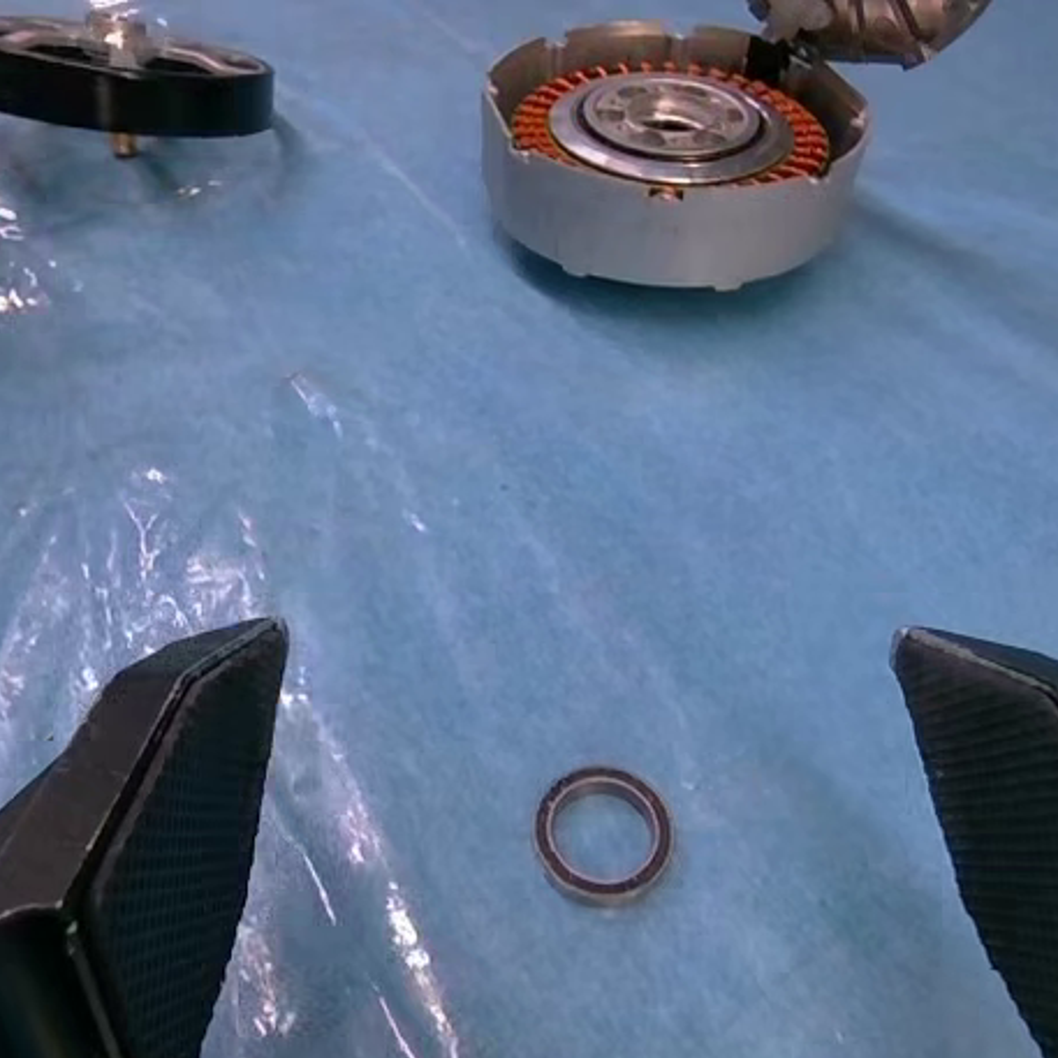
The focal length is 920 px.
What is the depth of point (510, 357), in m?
0.20
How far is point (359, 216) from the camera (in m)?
0.24
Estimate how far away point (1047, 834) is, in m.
0.08
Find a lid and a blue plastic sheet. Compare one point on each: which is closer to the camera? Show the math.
Lid: at (855, 33), depth ≈ 22.1 cm
Blue plastic sheet: at (93, 410), depth ≈ 19.1 cm
Depths: 19.1 < 22.1
Closer: blue plastic sheet
